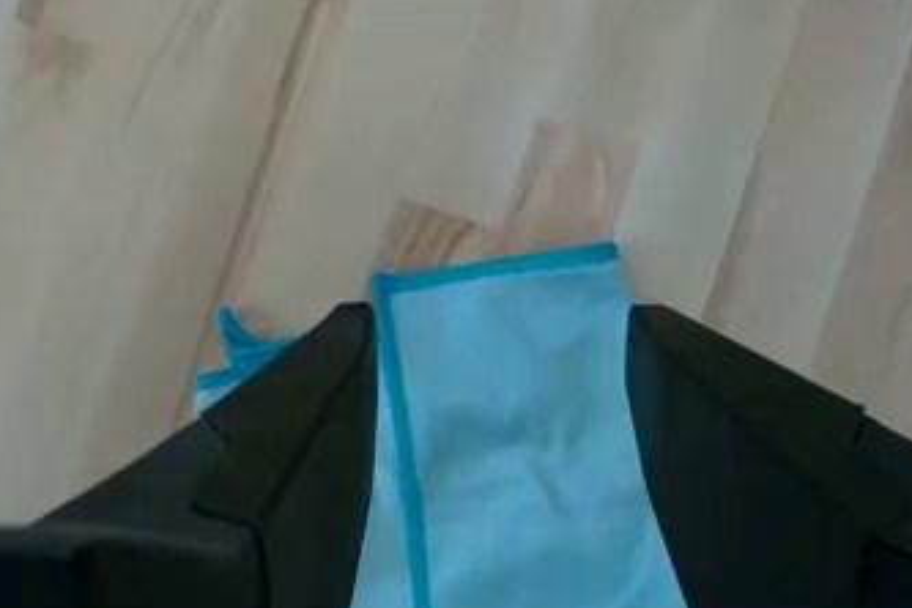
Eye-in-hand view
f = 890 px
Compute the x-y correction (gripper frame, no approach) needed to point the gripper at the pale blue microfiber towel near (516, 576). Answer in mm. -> Right by 24mm; down by 196mm.
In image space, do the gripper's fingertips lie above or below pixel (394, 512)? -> Above.
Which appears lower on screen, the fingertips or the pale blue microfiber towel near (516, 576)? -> The pale blue microfiber towel near (516, 576).
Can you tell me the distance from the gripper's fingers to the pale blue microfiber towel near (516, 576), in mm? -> Approx. 258mm.
